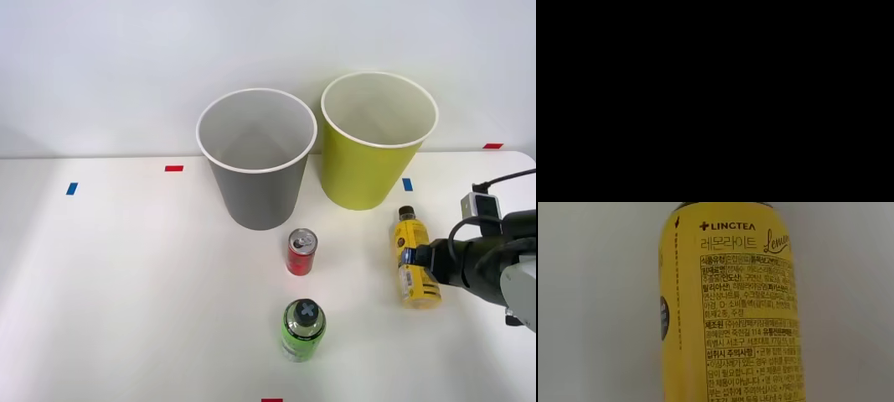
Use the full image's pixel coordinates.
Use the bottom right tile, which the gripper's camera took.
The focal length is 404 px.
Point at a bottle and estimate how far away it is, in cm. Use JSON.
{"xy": [741, 400], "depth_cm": 15.4}
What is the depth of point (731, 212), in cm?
16.6
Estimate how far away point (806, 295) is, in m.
0.220
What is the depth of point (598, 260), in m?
0.233
